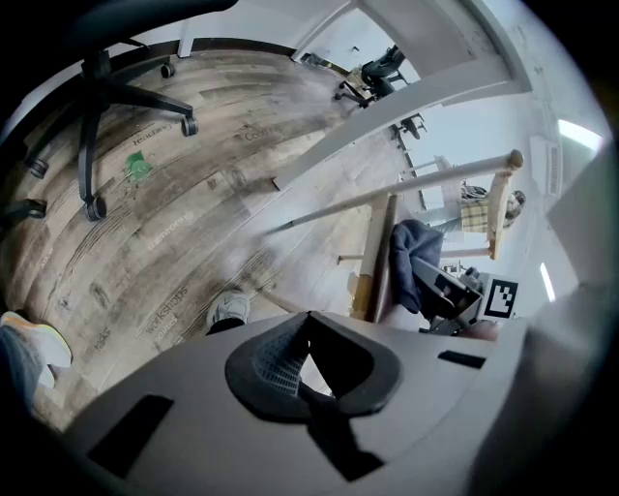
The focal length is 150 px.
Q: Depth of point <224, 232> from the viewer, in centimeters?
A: Maybe 43.1cm.
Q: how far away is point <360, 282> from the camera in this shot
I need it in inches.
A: Estimated at 9.4in.
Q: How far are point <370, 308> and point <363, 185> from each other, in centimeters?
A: It comes to 104.8cm.
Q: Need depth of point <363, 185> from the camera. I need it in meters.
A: That's 1.025m.
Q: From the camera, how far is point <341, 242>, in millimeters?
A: 794mm, roughly.
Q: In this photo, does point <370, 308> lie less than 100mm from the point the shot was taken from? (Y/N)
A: N
